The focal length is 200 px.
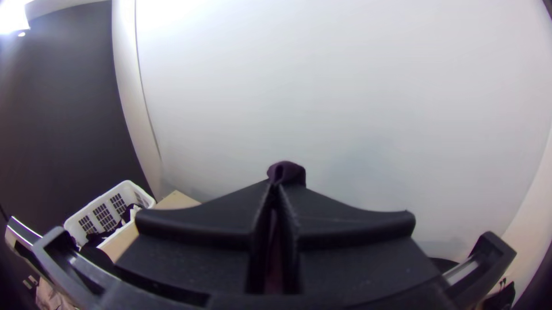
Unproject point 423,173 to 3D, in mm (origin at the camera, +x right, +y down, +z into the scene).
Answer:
(404, 114, 425)

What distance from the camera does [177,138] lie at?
90.0 cm

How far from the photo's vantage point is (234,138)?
0.699m

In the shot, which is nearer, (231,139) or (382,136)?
(382,136)

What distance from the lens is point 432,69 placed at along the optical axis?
1.103ft

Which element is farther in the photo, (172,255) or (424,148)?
(424,148)

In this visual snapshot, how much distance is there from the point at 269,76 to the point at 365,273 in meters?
0.552

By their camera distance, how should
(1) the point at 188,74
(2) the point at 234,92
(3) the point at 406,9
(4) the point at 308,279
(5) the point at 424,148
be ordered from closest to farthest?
1. (4) the point at 308,279
2. (3) the point at 406,9
3. (5) the point at 424,148
4. (2) the point at 234,92
5. (1) the point at 188,74

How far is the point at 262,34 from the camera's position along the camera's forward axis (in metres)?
0.509

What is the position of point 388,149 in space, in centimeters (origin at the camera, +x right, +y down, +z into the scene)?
(29.3, 4.7, 45.8)

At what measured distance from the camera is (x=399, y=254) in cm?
3.2

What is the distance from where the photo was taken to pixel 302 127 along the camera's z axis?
0.556 metres

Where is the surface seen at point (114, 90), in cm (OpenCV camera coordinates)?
(-132.4, -33.3, 118.8)

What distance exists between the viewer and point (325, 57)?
1.494 ft

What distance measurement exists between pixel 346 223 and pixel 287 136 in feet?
1.803

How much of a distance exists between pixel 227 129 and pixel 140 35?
0.791 m

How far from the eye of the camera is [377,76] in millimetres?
412

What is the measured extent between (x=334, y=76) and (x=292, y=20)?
18.4 centimetres

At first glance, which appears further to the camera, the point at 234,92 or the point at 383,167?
the point at 234,92

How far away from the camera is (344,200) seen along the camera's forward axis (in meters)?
0.574

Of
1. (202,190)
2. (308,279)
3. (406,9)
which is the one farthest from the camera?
(202,190)

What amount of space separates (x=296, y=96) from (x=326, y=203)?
0.486m

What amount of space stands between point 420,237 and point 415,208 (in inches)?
6.24
